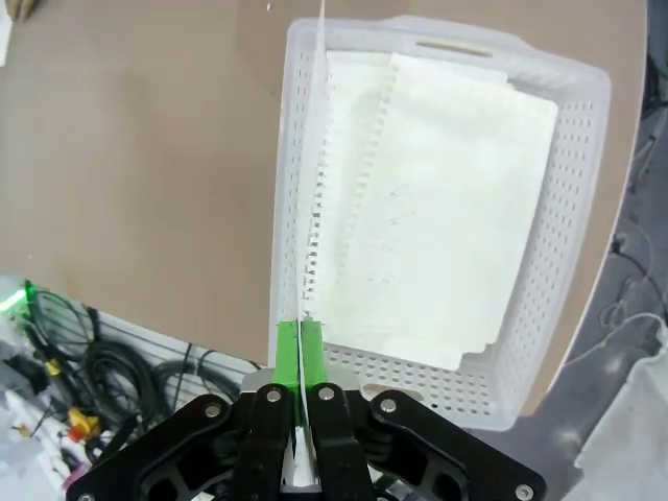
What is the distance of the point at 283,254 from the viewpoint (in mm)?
273

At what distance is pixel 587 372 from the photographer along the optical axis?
3.993 ft

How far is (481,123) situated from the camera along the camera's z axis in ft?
0.886

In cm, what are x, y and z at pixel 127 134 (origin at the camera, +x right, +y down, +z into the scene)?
(-21.4, -13.0, 33.8)

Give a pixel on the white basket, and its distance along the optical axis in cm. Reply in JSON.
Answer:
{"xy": [585, 198], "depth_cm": 20.9}

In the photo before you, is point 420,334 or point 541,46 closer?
point 541,46

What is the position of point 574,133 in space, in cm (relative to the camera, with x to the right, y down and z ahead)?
(17.2, -9.1, 22.4)

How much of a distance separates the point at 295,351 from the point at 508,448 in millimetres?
1686

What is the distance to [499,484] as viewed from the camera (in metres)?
0.068

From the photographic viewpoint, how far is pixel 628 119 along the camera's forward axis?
0.789 ft

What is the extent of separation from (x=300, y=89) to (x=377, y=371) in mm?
245

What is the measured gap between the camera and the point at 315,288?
1.095 feet

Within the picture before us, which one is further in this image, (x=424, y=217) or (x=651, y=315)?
(x=651, y=315)

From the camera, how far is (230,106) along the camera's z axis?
31.0cm

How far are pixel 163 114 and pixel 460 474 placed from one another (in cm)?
36.9

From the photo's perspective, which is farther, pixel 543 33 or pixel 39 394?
pixel 39 394

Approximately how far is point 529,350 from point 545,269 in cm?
6.4

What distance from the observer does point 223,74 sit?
300mm
